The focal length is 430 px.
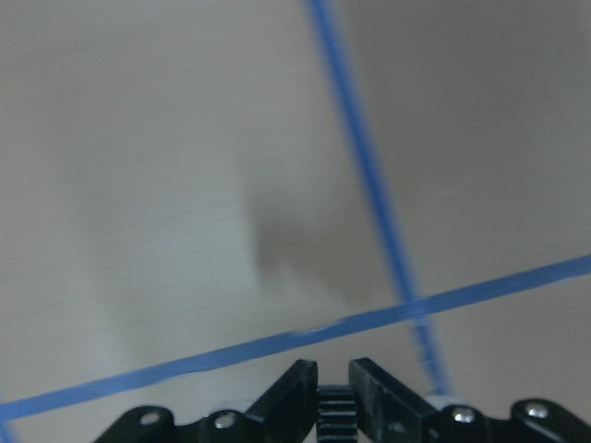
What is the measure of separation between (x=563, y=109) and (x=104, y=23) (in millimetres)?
235

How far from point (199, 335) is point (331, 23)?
176 millimetres

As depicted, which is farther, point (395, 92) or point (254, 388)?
point (254, 388)

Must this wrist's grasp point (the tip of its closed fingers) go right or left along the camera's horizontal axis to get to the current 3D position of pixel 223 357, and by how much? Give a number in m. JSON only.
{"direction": "left", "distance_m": 0.054}

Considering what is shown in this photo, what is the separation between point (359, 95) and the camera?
0.708 ft

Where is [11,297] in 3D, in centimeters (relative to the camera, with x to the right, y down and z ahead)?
(-15.5, 4.1, 22.9)

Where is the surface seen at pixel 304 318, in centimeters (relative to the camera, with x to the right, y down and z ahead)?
(0.3, 5.3, 23.2)

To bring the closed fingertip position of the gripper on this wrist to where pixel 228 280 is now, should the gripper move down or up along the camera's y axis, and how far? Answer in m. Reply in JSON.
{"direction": "up", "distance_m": 0.027}

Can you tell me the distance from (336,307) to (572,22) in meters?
0.19

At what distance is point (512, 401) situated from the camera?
0.784 ft

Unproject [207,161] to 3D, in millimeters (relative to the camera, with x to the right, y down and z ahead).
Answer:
(-47, -31, 220)

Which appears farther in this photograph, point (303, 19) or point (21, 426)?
point (21, 426)

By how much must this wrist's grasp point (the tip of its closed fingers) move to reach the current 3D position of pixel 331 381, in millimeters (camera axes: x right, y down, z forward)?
(6, 31, 76)

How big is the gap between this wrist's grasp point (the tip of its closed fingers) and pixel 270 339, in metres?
0.08

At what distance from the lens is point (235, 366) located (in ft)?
0.77

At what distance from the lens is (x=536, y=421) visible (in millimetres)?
100

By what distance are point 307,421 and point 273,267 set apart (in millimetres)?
106

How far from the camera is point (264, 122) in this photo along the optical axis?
217mm

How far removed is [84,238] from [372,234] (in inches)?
5.98

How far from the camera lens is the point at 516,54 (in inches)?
8.42

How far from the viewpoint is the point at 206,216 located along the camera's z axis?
224 mm

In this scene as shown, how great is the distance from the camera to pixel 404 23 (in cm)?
21.1

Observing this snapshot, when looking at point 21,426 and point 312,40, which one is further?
point 21,426

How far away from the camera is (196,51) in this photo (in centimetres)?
21.2

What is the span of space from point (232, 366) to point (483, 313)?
0.460 feet
